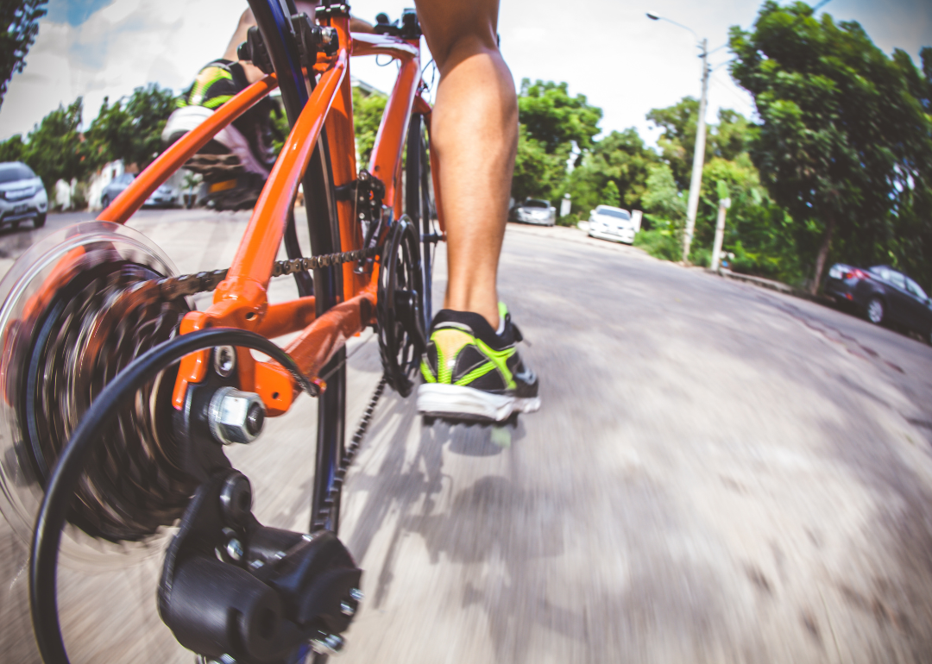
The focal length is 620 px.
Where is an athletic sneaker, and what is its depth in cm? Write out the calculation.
Pixel: (233, 143)
Opposite edges: (207, 65), (244, 207)
Apparent size = √((244 - 207)² + (207 - 65)²) = 147 px
True size ≈ 22.0 cm
Depth = focal length × true size / apparent size = 620 × 22.0 / 147 = 92.8 cm
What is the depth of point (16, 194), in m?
0.666
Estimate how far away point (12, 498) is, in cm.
48.9
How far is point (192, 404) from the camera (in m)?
0.485
